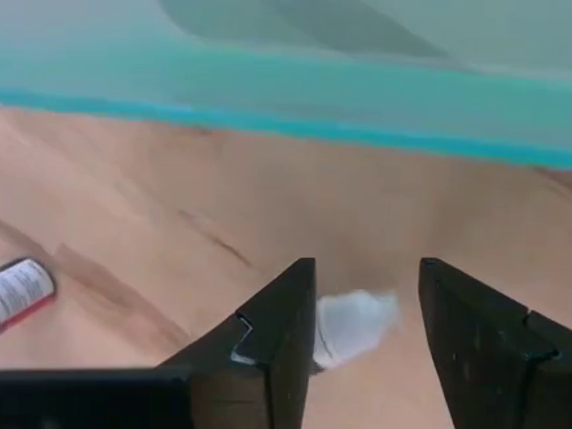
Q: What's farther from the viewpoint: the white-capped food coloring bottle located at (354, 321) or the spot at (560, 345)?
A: That's the white-capped food coloring bottle located at (354, 321).
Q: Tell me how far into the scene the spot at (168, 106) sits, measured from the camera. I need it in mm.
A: Maybe 120 mm.
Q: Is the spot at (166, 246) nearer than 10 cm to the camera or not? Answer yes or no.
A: No
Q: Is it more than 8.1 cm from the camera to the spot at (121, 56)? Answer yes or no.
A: Yes
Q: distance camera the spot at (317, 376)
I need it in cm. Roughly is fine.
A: I'd say 14 cm.
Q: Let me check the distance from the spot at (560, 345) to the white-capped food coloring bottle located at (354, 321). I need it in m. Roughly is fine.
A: ~0.06 m
